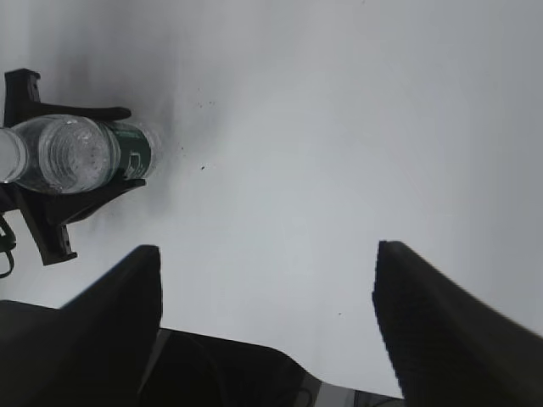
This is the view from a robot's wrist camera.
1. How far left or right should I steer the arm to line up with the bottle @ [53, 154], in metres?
0.135 m to the left, approximately.
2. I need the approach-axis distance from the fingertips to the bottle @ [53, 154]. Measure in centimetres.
Looks like 15.8 cm.
